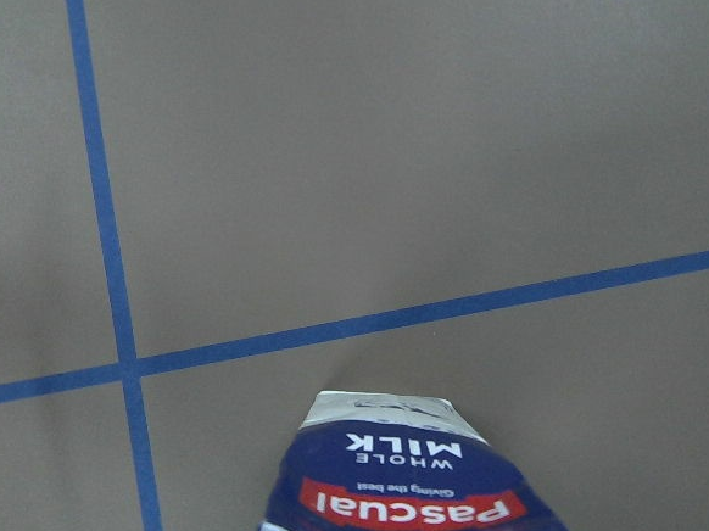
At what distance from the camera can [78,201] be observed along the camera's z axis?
32.6cm

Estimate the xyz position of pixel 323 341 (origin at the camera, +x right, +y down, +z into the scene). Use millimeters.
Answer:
(-17, 43, 317)

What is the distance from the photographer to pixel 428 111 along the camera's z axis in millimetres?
329

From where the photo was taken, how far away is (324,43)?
33.3 cm

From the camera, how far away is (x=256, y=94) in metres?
0.331

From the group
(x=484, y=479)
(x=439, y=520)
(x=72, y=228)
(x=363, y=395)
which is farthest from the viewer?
(x=72, y=228)

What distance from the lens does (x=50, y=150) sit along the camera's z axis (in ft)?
1.079

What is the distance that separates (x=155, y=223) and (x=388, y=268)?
13.5 cm

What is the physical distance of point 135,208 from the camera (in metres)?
0.325

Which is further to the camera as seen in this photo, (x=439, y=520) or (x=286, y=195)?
(x=286, y=195)

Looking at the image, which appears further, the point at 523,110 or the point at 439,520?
the point at 523,110

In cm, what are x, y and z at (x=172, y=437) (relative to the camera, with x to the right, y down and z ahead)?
(-10.1, 9.6, 31.3)

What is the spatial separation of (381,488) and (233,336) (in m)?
0.182

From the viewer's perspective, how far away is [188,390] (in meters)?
0.315

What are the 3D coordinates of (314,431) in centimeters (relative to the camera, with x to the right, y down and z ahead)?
(-1.4, 6.0, 20.2)

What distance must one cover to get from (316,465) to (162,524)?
0.189 m

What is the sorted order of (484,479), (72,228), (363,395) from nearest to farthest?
(484,479), (363,395), (72,228)

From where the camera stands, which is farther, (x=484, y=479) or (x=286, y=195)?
(x=286, y=195)

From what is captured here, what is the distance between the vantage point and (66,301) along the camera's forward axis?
1.052 ft

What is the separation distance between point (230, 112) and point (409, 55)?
109 mm

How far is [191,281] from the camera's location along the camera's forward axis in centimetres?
32.1

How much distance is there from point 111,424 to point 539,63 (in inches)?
12.54

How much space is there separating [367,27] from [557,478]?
0.912ft
